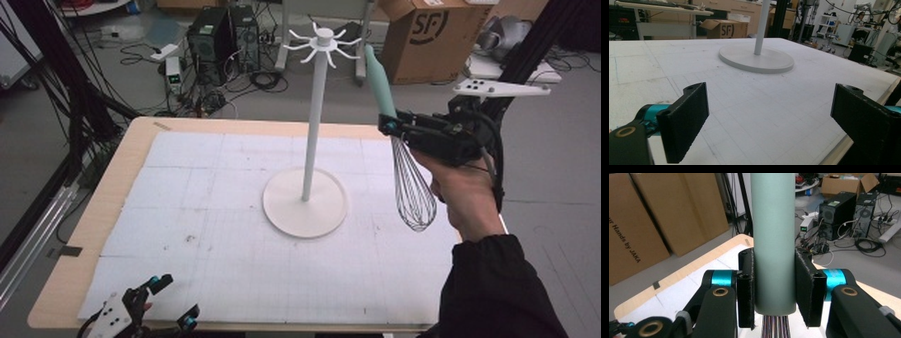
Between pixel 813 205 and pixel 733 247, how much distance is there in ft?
6.60

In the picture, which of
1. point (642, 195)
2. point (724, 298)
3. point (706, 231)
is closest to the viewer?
point (724, 298)

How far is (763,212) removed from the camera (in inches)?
3.45

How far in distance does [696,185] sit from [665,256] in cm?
90.0

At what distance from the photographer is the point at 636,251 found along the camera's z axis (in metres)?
1.88

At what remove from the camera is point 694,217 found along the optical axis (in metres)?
2.05

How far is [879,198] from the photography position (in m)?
2.28

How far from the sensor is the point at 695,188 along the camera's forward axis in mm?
1933

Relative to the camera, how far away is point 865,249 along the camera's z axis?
63.23 inches

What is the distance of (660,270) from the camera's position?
6.472ft

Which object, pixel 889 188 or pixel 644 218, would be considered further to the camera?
pixel 889 188

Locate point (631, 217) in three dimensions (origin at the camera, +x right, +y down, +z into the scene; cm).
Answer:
(-120.5, -37.3, 172.8)

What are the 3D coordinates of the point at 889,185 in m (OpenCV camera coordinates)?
(1.721, -0.890, 2.273)

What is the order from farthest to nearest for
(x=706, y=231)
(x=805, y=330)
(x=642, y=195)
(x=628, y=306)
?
(x=706, y=231)
(x=642, y=195)
(x=628, y=306)
(x=805, y=330)

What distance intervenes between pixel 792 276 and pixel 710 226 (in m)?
2.26

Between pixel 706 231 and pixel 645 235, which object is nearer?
pixel 645 235

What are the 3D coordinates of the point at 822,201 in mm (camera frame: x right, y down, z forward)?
(950, -763, 2528)

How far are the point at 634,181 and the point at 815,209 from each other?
205.5 centimetres

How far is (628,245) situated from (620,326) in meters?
1.71

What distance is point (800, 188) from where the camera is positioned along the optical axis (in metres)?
2.73

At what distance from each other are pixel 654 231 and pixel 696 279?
1.57 meters

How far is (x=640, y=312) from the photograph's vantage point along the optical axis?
0.57 m

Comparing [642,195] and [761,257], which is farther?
[642,195]
